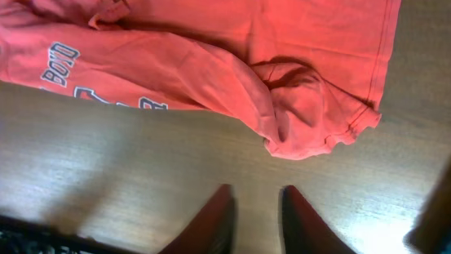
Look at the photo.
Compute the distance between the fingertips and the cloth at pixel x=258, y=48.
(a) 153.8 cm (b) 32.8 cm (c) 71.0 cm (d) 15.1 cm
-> (b) 32.8 cm
